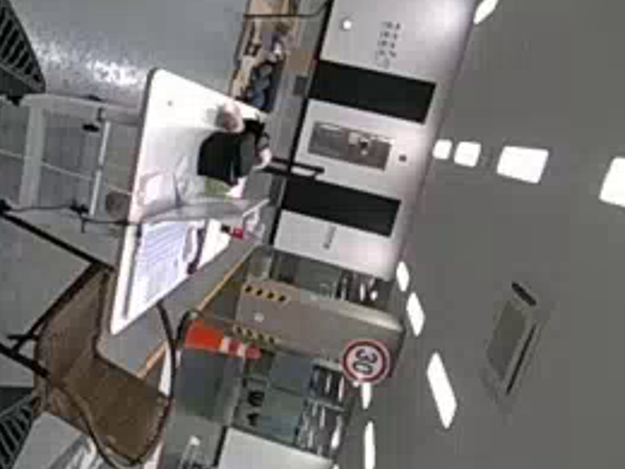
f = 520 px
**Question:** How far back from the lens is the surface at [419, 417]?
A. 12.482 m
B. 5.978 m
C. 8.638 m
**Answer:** B

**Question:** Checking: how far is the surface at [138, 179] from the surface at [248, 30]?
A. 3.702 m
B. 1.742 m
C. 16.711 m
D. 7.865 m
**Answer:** A

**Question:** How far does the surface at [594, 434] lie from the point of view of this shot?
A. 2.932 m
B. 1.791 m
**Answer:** A

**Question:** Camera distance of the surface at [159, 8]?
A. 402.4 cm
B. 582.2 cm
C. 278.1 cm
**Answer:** C

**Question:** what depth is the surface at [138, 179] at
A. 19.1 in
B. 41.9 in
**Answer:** B

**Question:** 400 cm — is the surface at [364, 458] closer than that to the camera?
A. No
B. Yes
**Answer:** A

